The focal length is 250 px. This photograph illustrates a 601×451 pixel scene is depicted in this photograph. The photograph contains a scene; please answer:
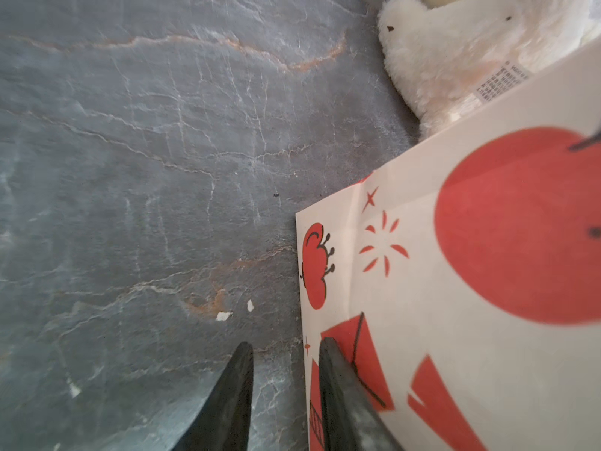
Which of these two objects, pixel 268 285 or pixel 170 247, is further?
pixel 268 285

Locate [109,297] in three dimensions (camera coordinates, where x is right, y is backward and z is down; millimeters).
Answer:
(-81, -103, 28)

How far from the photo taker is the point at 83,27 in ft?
0.378

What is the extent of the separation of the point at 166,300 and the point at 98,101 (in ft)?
0.310

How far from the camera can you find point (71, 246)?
0.100 m

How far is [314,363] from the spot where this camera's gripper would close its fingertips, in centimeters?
3.2

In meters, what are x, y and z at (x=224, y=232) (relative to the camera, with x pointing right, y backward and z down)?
(-0.041, -0.132, 0.003)

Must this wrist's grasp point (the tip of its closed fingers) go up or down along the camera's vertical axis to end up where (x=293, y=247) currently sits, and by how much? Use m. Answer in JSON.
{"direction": "up", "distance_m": 0.034}

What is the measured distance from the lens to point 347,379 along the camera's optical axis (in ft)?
0.254

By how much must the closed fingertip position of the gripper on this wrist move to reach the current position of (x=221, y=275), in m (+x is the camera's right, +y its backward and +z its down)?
(-0.035, -0.032, -0.023)

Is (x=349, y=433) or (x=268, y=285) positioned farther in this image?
(x=268, y=285)

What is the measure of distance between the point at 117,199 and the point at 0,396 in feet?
0.243

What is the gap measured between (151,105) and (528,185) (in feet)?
0.499

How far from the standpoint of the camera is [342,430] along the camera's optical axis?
0.225 feet

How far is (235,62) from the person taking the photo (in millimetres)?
155

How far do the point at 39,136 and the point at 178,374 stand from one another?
4.44 inches

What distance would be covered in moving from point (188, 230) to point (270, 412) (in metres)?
0.093

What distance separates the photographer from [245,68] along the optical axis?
0.158m

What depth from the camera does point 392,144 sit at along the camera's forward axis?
214 millimetres

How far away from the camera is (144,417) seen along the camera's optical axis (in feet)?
0.337

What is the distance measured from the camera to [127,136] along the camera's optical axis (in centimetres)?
11.7

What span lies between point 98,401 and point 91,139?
0.338 ft

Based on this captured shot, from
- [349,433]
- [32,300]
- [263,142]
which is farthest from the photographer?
[263,142]

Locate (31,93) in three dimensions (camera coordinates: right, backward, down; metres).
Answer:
(-0.118, -0.101, -0.054)

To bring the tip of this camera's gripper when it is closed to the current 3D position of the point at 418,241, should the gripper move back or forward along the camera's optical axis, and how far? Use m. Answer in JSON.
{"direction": "back", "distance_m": 0.023}

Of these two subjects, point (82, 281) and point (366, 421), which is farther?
point (82, 281)

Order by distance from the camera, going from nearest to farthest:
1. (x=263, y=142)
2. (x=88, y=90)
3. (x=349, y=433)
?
(x=349, y=433) → (x=88, y=90) → (x=263, y=142)
